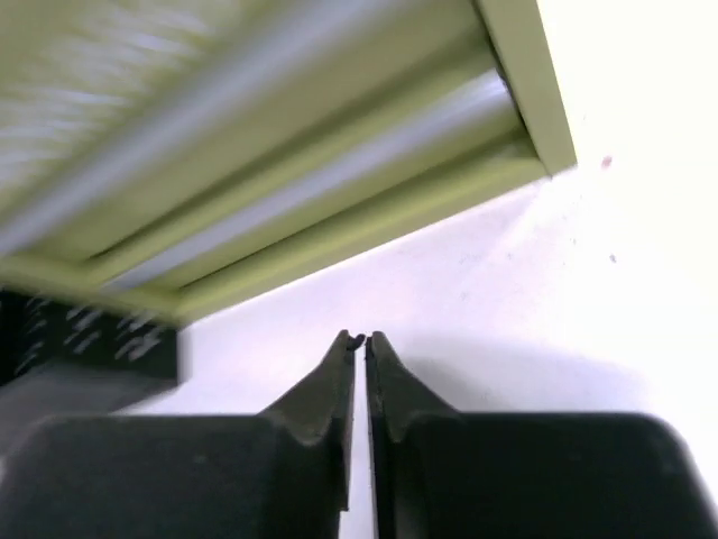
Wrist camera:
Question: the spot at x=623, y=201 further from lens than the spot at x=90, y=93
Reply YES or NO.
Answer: YES.

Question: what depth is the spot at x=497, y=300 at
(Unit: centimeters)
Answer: 21.0 cm.

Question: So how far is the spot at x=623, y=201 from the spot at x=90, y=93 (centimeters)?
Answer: 21.3 cm.

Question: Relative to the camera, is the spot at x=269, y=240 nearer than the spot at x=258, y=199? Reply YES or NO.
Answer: NO.

